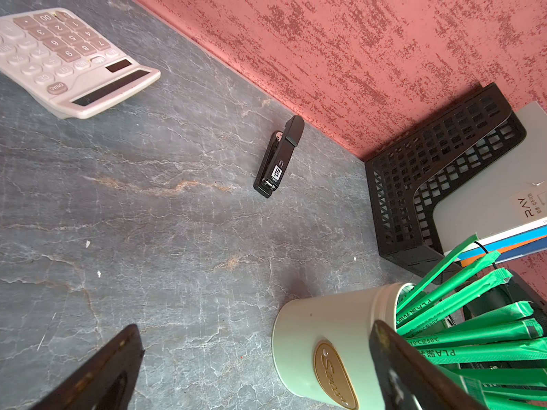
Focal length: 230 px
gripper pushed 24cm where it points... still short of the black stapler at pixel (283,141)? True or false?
True.
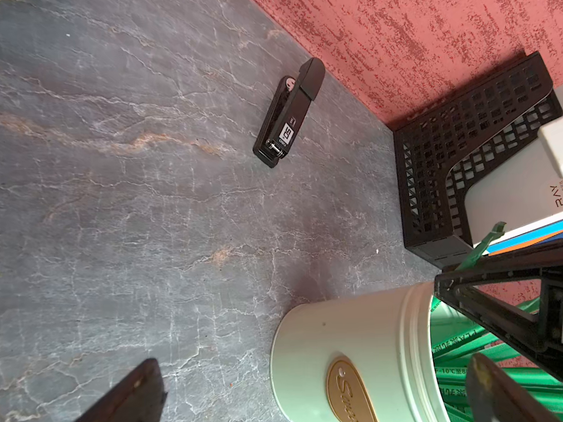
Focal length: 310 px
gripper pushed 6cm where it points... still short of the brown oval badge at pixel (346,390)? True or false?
True.
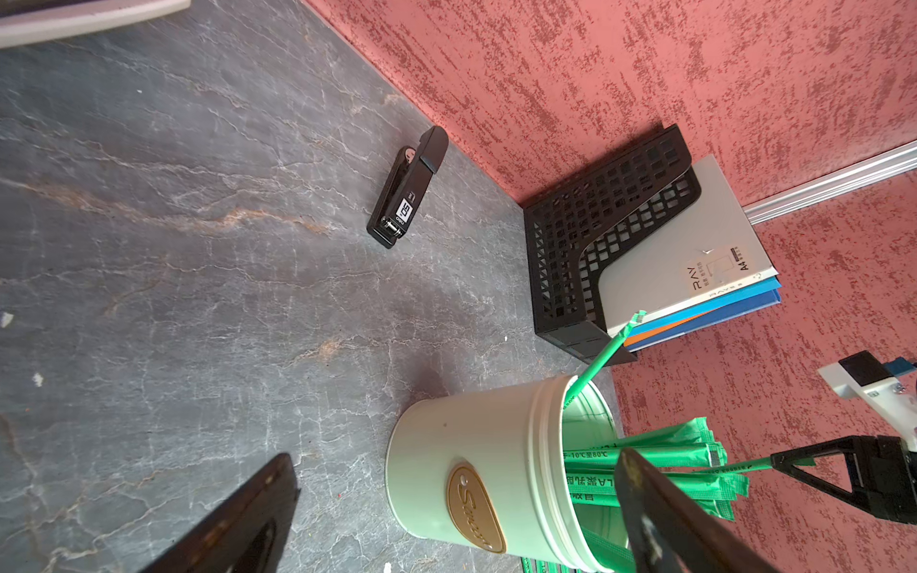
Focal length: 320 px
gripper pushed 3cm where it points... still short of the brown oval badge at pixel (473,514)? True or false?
True.
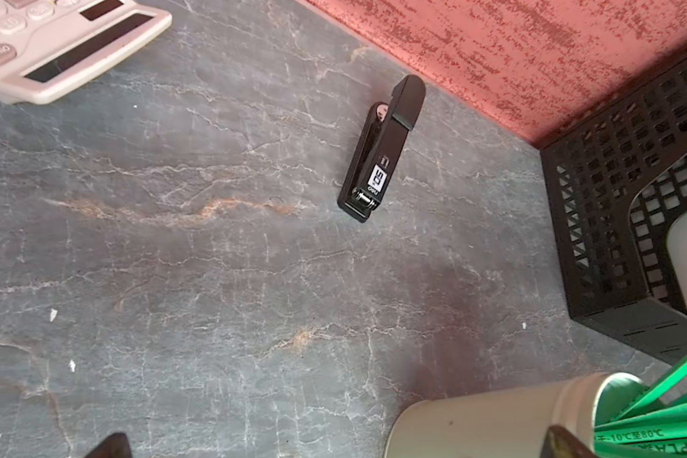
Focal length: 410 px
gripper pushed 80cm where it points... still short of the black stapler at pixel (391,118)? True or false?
False.
